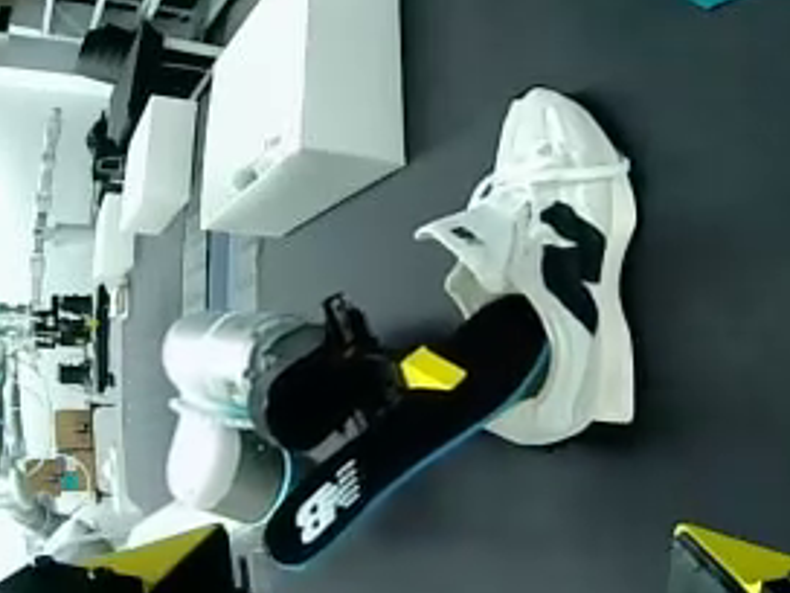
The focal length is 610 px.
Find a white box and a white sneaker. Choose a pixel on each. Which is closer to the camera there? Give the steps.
White box: pixel (303, 129), depth ≈ 62.2 cm
White sneaker: pixel (541, 236), depth ≈ 43.1 cm
Compare the depths: 43.1 < 62.2
Closer to the camera: white sneaker
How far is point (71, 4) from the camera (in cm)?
392.2
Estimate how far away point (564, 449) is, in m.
0.508
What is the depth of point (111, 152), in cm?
362.2
